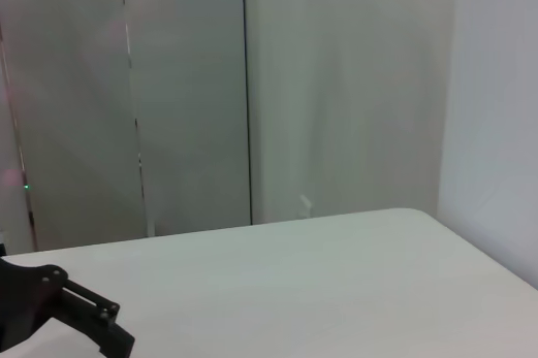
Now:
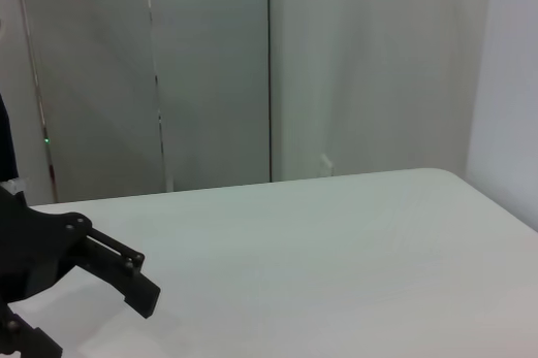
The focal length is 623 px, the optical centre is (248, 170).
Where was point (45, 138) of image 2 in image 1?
[25, 185]
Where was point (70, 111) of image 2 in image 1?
[50, 158]
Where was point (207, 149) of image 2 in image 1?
[187, 191]
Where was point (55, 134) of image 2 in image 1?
[35, 181]
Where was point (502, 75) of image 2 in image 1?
[465, 119]
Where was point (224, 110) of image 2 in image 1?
[204, 153]
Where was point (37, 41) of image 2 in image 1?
[17, 89]
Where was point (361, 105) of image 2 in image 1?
[336, 147]
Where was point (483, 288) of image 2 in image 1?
[453, 326]
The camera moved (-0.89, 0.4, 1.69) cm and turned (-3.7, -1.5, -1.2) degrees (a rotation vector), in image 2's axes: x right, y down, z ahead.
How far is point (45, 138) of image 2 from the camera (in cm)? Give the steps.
In image 1: (25, 185)
Lens distortion: small
With the camera's turn undone = (25, 185) rotated by (3.7, 1.5, 1.2) degrees = (43, 140)
Parallax in x = 43 - 45 = -2 px, too small to triangulate
Estimated depth ≈ 194.7 cm
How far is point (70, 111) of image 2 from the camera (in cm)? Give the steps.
In image 1: (50, 158)
Lens distortion: small
With the camera's turn undone = (50, 158) rotated by (3.7, 1.5, 1.2) degrees = (68, 114)
Parallax in y = 114 - 111 = 3 px, too small to triangulate
Estimated depth ≈ 191.5 cm
